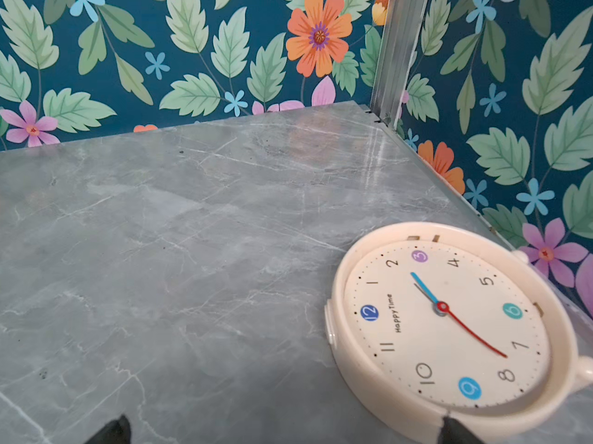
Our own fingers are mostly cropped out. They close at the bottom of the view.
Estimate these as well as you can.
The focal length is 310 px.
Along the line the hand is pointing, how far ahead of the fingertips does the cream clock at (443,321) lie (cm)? 7.6 centimeters ahead.
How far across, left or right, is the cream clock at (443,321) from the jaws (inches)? That's 3.6 inches to the right.
